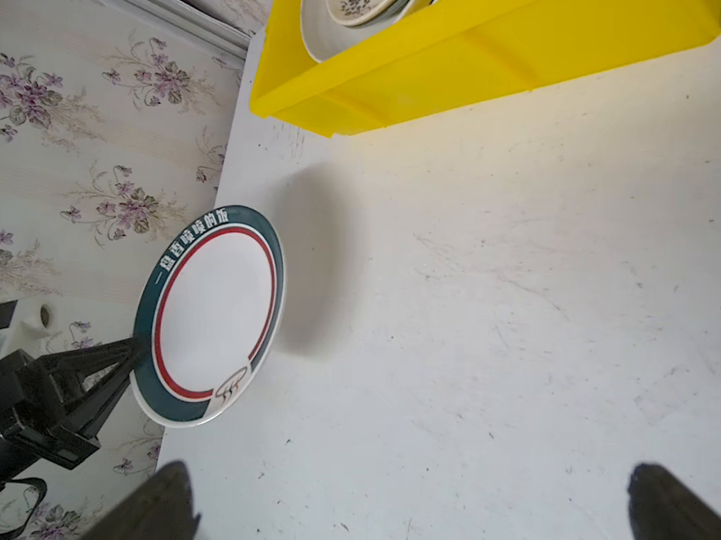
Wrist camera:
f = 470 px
**Question:** Teleop check — nudging the hand 0.22 m forward, would it still be short of the plate seen at 210,303?
**Answer:** Yes

**Question:** Teleop check — nudging the hand 0.3 m forward, would it still be short of the yellow plastic bin seen at 547,38?
**Answer:** No

**Question:** In the wrist camera's image, what's the vertical gap between the yellow plastic bin seen at 547,38 and the gripper's pointing direction (metres)? Answer in a sentence.
**Answer:** In the tool frame, the up-or-down offset from the tool line to the yellow plastic bin seen at 547,38 is 0.060 m up.

